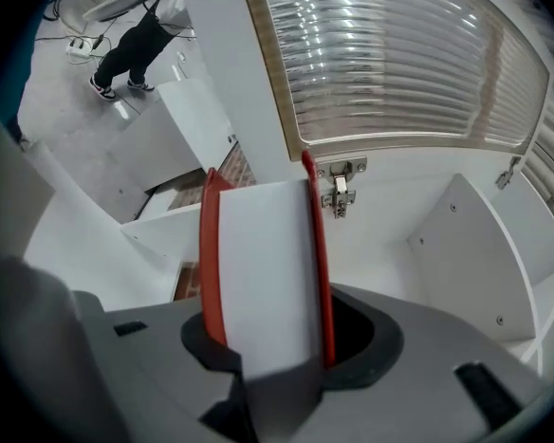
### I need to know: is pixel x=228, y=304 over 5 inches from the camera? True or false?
False

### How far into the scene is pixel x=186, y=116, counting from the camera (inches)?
The estimated depth of pixel x=186, y=116 from the camera is 23.5 inches.

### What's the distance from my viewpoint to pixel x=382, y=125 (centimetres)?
Along the camera's viewing axis, pixel x=382, y=125 is 10.5 centimetres out.

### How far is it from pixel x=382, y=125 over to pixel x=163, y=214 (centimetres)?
The vector from pixel x=382, y=125 to pixel x=163, y=214 has a length of 39.5 centimetres.

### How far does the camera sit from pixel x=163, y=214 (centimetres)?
In this image, the depth of pixel x=163, y=214 is roughly 26.7 centimetres.

